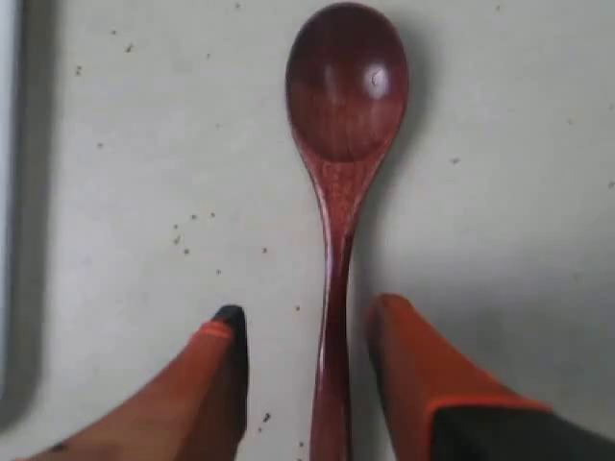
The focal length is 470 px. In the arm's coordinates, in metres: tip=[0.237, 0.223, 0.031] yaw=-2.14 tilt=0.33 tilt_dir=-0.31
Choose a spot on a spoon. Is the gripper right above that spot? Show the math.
Spoon: at (347, 67)
Going straight down, the gripper lands at: (317, 315)
Error right in the image ~ 0.007 m
Error up in the image ~ 0.078 m
Image right, in the arm's axes = (cos(yaw), sin(yaw)) = (cos(-2.14), sin(-2.14)) = (-0.539, -0.842)
Image up, in the arm's axes = (-sin(yaw), cos(yaw)) = (0.842, -0.539)
Move = error right * image right + error up * image up = 0.007 * (-0.539, -0.842) + 0.078 * (0.842, -0.539) = (0.062, -0.048) m
New position = tip + move = (0.237, 0.223) + (0.062, -0.048) = (0.299, 0.175) m
Distance to move = sqrt(0.062**2 + (-0.048)**2) = 0.078 m
Lined up (within 0.02 m)? 0.078 >= 0.02, so no
